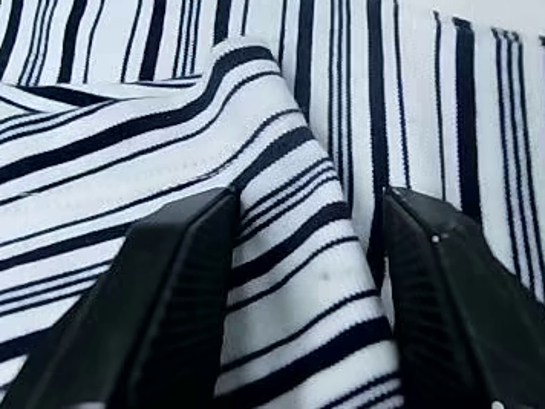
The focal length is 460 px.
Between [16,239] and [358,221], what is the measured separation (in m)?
0.079

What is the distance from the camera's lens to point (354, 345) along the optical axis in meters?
0.082

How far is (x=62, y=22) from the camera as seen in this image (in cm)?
14.6

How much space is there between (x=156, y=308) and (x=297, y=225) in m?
0.039

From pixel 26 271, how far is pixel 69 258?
0.010 metres

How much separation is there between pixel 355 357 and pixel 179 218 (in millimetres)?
39

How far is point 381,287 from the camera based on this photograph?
93 millimetres

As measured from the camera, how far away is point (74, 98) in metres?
0.122

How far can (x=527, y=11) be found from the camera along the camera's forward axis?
11.0cm

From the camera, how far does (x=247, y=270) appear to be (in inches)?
3.86

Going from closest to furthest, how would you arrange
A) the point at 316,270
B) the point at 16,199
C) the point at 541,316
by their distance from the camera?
the point at 541,316 → the point at 316,270 → the point at 16,199

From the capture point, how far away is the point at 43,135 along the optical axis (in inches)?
4.76

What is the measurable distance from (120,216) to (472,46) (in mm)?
95

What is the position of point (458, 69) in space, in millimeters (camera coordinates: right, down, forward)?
(46, -33, 109)

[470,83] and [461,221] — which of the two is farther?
[470,83]

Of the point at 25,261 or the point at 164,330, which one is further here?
the point at 25,261

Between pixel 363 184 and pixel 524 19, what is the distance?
62 millimetres

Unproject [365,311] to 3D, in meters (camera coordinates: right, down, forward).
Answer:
(0.017, 0.019, 0.084)

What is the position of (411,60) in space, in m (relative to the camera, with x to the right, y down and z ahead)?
(0.035, -0.037, 0.114)

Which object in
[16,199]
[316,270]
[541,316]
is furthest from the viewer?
[16,199]

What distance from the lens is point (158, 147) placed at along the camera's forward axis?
115 millimetres

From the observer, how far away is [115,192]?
11.4 cm

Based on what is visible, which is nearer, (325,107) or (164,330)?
(164,330)
